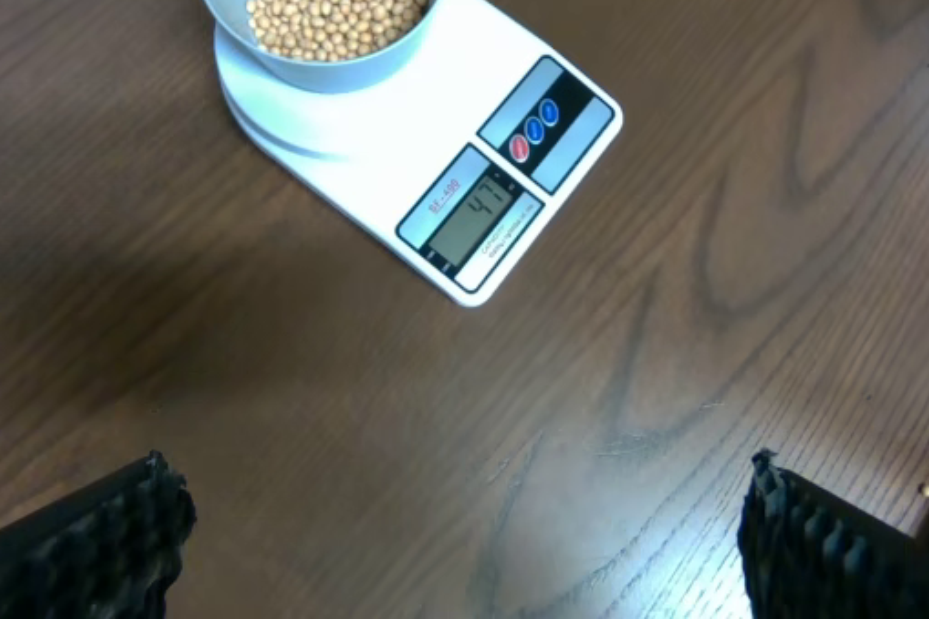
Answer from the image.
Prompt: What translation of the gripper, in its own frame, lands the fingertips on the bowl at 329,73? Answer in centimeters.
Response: 6.8 to the left; 4.0 up; 23.4 forward

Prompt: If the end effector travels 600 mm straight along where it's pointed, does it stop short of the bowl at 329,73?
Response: no

